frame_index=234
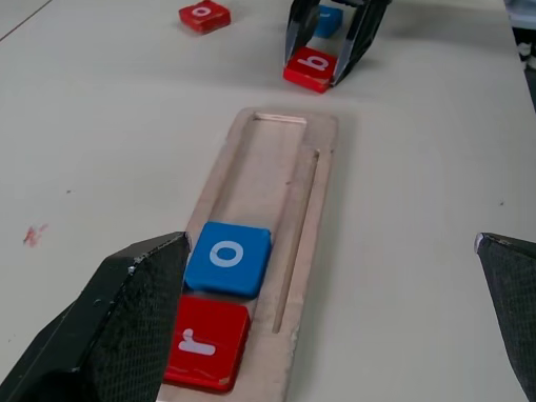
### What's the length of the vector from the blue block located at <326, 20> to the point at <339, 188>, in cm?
16.8 centimeters.

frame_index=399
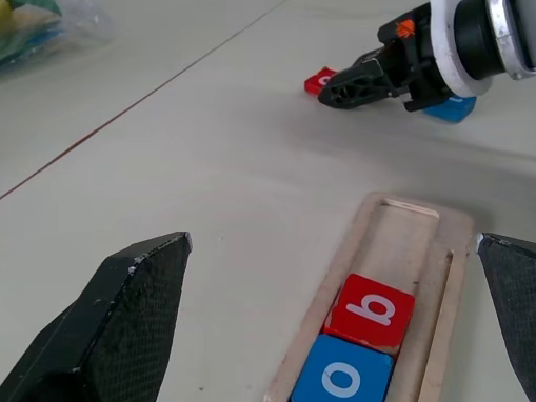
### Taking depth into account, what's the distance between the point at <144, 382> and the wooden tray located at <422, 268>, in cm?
15.0 centimeters.

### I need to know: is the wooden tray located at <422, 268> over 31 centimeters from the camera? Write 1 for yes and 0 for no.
0

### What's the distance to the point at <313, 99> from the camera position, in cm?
32.8 centimeters.

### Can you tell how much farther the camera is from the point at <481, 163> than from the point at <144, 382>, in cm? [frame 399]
18.1 centimeters.

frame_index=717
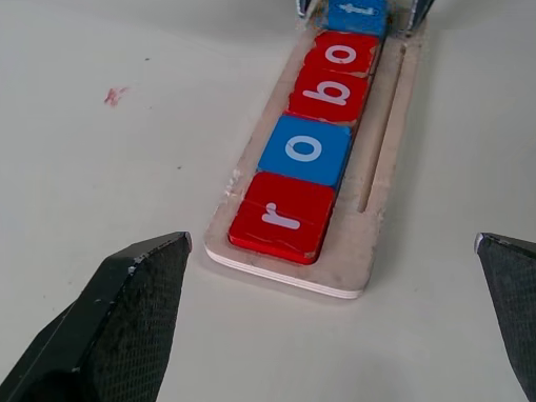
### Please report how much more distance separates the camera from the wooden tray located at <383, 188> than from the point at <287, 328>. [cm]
2.3 centimeters.

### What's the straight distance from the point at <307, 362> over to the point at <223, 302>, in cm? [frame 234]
3.9 centimeters.

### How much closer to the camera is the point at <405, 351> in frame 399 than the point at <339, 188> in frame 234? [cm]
5.1 centimeters.

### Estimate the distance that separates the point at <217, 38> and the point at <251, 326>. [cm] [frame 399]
33.0 centimeters.

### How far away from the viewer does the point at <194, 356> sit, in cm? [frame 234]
14.7 centimeters.

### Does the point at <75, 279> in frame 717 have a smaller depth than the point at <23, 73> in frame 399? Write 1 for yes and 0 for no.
1

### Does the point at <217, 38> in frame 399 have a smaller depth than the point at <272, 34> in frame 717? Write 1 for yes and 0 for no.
0

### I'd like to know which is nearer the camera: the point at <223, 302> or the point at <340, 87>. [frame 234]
The point at <223, 302>.

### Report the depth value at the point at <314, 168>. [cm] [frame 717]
15.5 centimeters.

